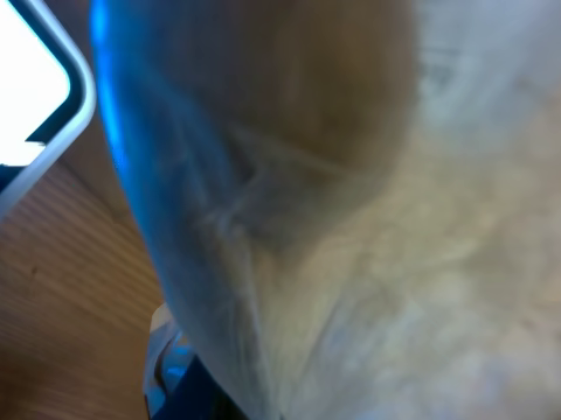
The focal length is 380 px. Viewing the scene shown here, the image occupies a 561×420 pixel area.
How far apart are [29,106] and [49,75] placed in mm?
15

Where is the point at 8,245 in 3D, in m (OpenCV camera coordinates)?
(-0.138, 0.018, 0.184)

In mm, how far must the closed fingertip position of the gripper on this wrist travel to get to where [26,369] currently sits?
155

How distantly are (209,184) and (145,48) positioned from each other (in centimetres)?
7.0

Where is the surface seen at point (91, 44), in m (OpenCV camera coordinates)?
(-0.087, -0.076, 0.167)

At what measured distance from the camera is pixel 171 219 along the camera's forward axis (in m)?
0.172

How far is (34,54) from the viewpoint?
12.9cm

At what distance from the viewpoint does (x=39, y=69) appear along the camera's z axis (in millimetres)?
131

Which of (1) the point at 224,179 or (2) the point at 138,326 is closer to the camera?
(1) the point at 224,179

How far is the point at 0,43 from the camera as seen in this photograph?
4.72 inches

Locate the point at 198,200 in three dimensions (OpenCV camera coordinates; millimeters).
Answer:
(-39, -5, 178)

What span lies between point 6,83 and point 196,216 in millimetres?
89

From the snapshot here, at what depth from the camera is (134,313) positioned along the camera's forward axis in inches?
9.70

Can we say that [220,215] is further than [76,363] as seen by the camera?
No

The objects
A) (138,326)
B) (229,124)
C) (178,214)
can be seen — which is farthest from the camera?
(138,326)

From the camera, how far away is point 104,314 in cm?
22.7

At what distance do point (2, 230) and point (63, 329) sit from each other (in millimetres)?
63

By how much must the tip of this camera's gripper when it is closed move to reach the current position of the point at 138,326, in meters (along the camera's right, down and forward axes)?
(-0.089, 0.043, 0.153)

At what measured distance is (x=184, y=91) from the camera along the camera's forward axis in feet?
0.596

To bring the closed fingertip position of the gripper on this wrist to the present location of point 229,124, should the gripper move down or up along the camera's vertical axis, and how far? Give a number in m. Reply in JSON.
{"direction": "up", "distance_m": 0.079}

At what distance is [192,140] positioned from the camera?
181 millimetres

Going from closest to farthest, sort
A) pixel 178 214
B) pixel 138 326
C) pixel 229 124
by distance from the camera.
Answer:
pixel 178 214
pixel 229 124
pixel 138 326

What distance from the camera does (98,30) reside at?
0.166 metres

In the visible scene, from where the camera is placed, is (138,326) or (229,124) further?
(138,326)

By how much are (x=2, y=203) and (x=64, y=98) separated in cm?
4.6

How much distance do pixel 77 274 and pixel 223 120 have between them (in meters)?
0.124
